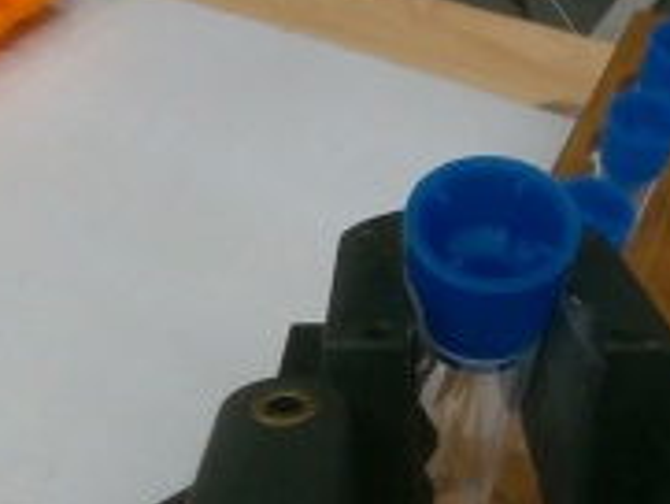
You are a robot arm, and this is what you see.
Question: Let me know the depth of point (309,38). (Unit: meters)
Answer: 0.416 m

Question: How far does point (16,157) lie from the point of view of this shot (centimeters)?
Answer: 36.6 cm

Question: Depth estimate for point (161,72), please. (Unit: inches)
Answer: 15.9 in

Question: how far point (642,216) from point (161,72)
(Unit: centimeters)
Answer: 27.4 cm

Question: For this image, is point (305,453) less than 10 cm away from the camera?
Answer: yes

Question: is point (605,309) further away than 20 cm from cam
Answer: no

